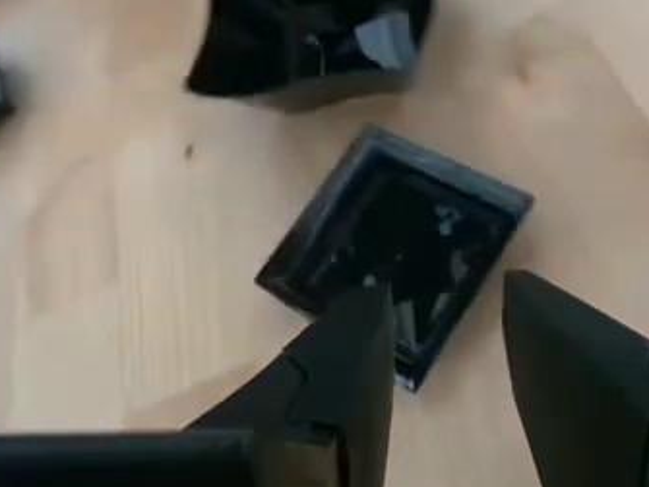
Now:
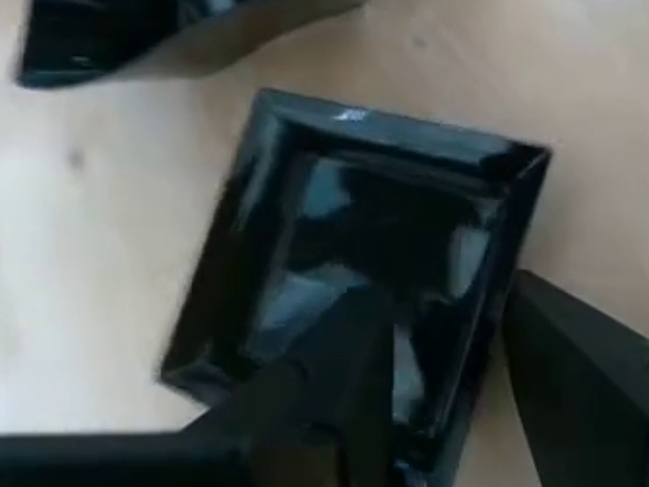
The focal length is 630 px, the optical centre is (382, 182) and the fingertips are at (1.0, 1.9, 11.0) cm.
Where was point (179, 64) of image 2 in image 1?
[280, 103]
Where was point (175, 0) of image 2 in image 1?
[285, 62]
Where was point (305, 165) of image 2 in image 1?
[379, 179]
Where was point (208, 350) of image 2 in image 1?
[286, 277]
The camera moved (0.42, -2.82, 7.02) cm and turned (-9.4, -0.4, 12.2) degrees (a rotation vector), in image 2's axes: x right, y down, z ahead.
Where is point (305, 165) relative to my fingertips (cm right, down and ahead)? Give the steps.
Same point in image 1: (379, 179)
Lens distortion: small
Without the rotation = (379, 179) rotated by (9.4, 0.4, -12.2) degrees = (372, 76)
Parallax in y = 76 - 165 = -89 px
Pixels from centre = 76 - 182 = -106 px
Depth = (focal length · move down - pixels from centre · move ahead) / parallax = (630 · (-2.82) - (-106) · 7.02) / (-89) = (-1776.6 - (-744.12)) / (-89) = -1032.48 / (-89) = 11.6 cm
Right of the camera = (x - centre x) · depth / focal length = (305 - 382) · 11.6 / 630 = -1.4 cm
Down from the camera = (y - centre y) · depth / focal length = (165 - 182) · 11.6 / 630 = -0.3 cm
From the fingertips = (right, down, depth) - fingertips = (-1.4, -0.3, 11.6) - (1.0, 1.9, 11.0) = (-2.4, -2.2, 0.6) cm
Would the fingertips close on that exact spot? no
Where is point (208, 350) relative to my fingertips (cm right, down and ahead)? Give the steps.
Same point in image 1: (286, 277)
Lens distortion: small
Without the rotation = (286, 277) rotated by (9.4, 0.4, -12.2) degrees = (303, 191)
Parallax in y = 191 - 350 = -159 px
Pixels from centre = 191 - 182 = 9 px
Depth = (focal length · move down - pixels from centre · move ahead) / parallax = (630 · (-2.82) - 9 · 7.02) / (-159) = (-1776.6 - 63.18) / (-159) = -1839.78 / (-159) = 11.6 cm
Right of the camera = (x - centre x) · depth / focal length = (208 - 382) · 11.6 / 630 = -3.2 cm
Down from the camera = (y - centre y) · depth / focal length = (350 - 182) · 11.6 / 630 = 3.1 cm
From the fingertips = (right, down, depth) - fingertips = (-3.2, 3.1, 11.6) - (1.0, 1.9, 11.0) = (-4.2, 1.2, 0.6) cm
Would the fingertips close on that exact spot? maybe
